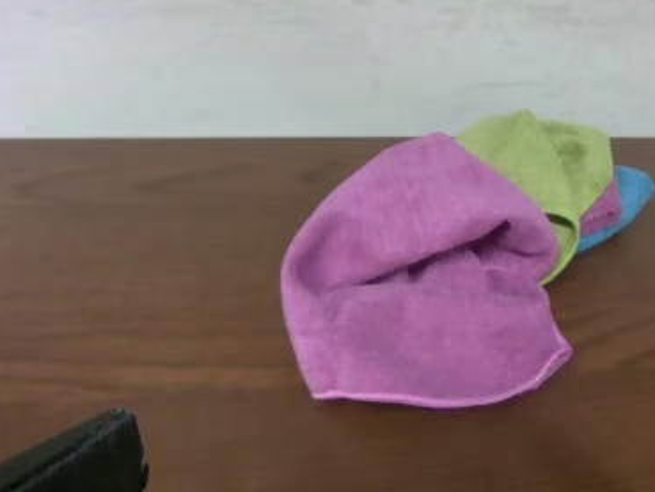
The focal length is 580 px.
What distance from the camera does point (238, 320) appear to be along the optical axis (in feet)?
1.25

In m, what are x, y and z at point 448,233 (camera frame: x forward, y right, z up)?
(0.343, 0.073, 0.008)

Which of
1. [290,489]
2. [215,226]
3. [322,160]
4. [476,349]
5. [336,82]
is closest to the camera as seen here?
[290,489]

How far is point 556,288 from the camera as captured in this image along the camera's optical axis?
39.2 centimetres

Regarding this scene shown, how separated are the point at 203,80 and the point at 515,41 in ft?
1.07

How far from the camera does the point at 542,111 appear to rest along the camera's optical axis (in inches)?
24.51

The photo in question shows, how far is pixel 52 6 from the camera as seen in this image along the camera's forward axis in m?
0.59

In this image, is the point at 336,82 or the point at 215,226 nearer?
the point at 215,226

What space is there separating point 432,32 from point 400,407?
417 mm

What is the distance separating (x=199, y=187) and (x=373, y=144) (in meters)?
0.18

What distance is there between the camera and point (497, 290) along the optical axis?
356 mm

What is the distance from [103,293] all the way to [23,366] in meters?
0.07

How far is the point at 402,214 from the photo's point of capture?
35.8 centimetres

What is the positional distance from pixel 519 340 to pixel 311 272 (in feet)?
0.43

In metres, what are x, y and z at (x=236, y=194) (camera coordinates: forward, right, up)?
(0.522, -0.077, 0.045)

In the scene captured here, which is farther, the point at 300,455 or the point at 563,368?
the point at 563,368

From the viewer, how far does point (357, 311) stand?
33.8 centimetres

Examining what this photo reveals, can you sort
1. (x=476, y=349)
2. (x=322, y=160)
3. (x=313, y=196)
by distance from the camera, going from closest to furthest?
1. (x=476, y=349)
2. (x=313, y=196)
3. (x=322, y=160)

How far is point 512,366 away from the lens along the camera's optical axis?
1.055 ft

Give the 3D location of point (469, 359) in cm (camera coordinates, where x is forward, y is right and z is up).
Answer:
(32.6, 8.3, -6.6)

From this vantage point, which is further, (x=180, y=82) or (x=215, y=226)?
(x=180, y=82)

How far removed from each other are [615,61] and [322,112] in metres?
0.33

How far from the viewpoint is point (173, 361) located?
355 millimetres
